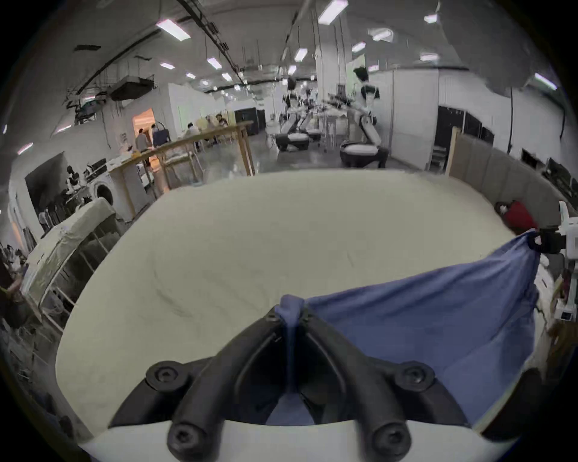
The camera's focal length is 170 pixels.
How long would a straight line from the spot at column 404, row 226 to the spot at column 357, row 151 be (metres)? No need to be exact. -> 2.1
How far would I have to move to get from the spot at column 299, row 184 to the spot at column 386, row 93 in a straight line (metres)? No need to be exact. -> 3.4
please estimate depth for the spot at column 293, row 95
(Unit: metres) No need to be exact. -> 2.7
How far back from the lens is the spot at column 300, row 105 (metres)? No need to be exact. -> 2.8
